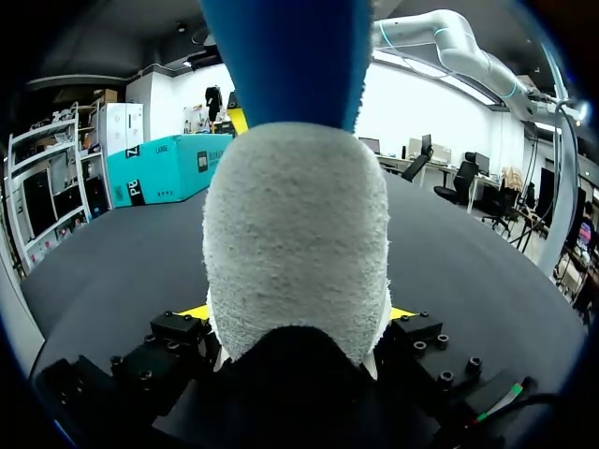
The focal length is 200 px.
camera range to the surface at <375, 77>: 2.4 m
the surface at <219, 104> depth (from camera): 2.1 m
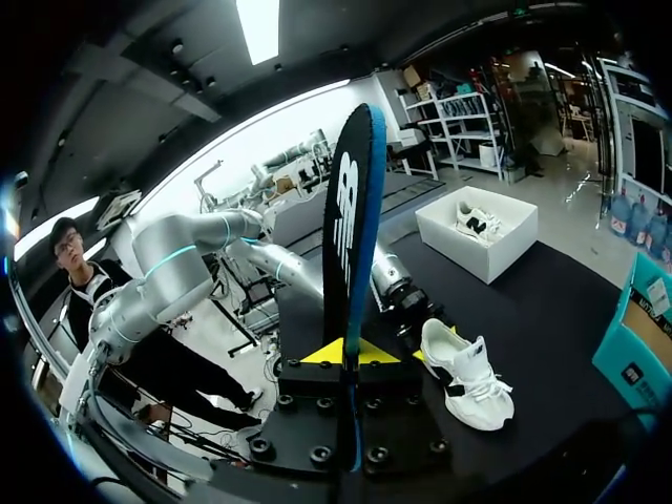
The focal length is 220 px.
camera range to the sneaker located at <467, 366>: 0.3 m
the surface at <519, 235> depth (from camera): 0.5 m
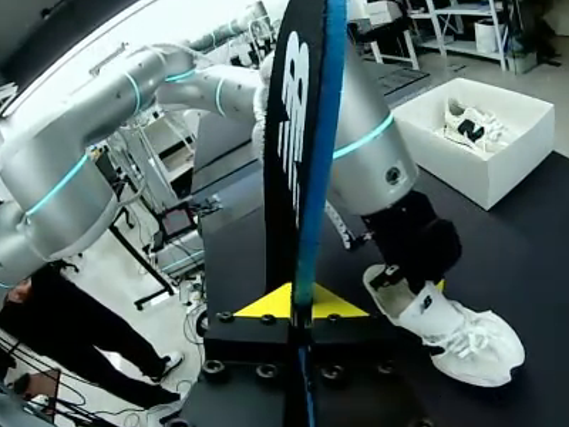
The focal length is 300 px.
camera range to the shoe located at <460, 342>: 0.3 m
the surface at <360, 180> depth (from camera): 0.3 m
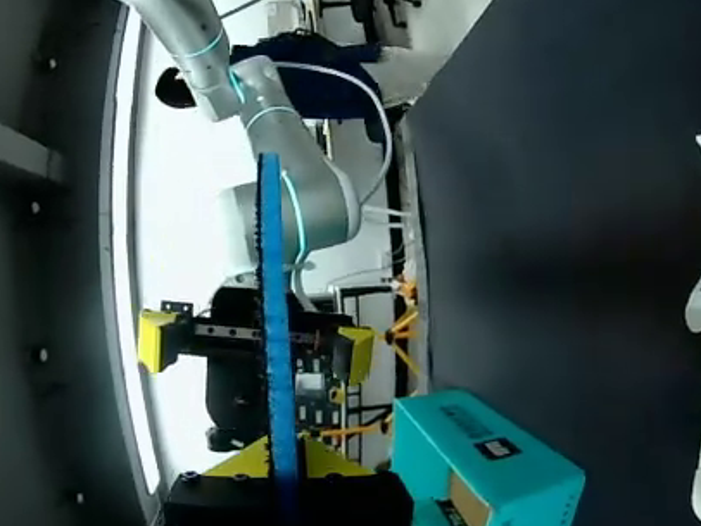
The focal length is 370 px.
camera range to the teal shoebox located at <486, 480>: 0.4 m
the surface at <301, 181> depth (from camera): 0.4 m
